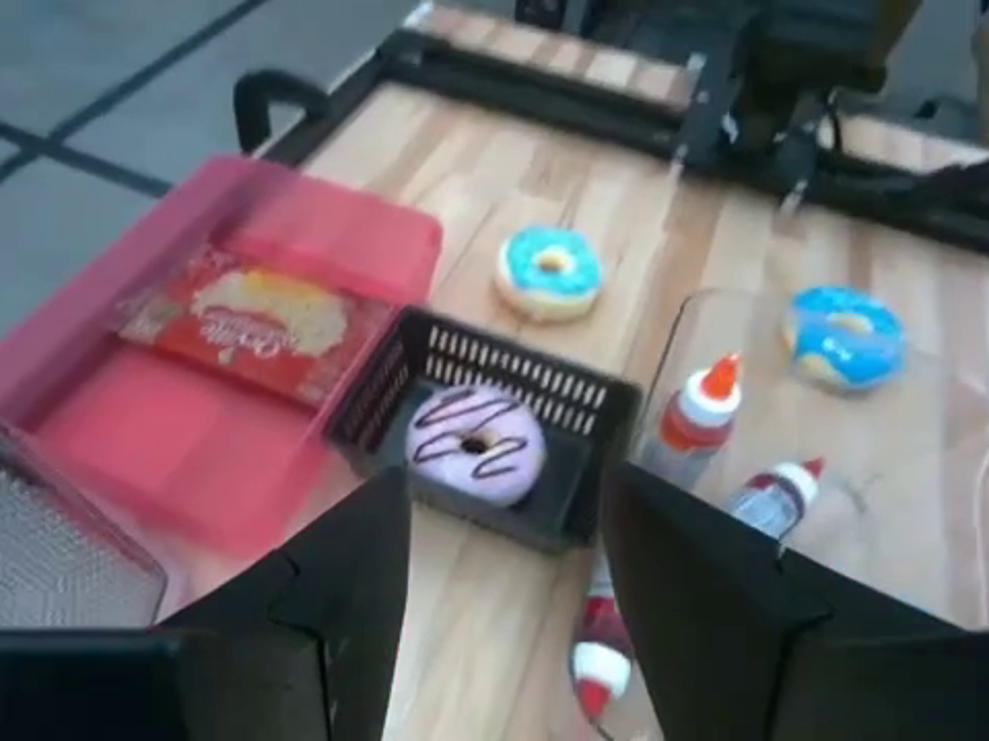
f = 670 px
Report fingertip-to-small black basket @ [563, 381] range.
Options: 44 cm | 31 cm
=> 31 cm
